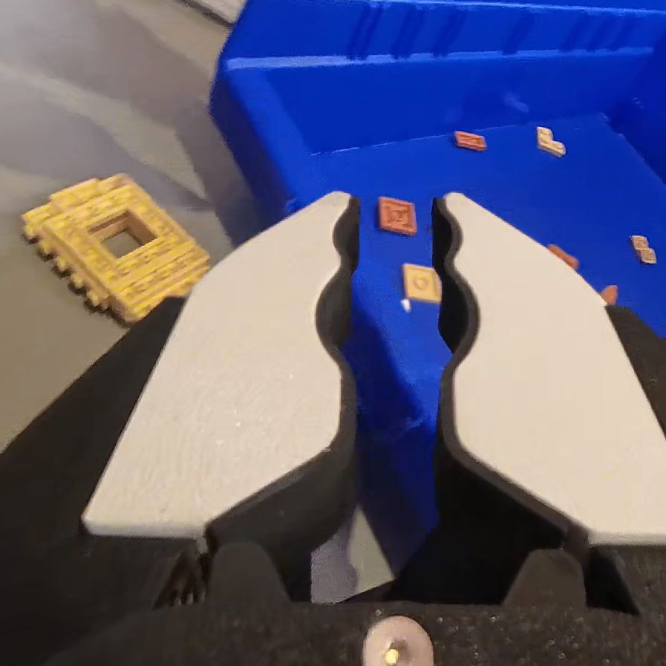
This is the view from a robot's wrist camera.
Q1. From the viewpoint of this shot, is the spot at pixel [494, 118] under 10 cm away? Answer yes or no.
A1. no

Q2. From the viewpoint of this shot, is the spot at pixel [536, 169] under 10 cm away? Answer yes or no.
A2. no

Q3. From the viewpoint of this shot, is the spot at pixel [545, 367] under 5.3 cm away? Answer yes or no.
A3. no

Q4. From the viewpoint of this shot, is the spot at pixel [259, 272] under 8 cm away? Answer yes or no.
A4. no

Q5. From the viewpoint of this shot, is the spot at pixel [569, 61] under 70 cm away? Answer yes or no.
A5. yes

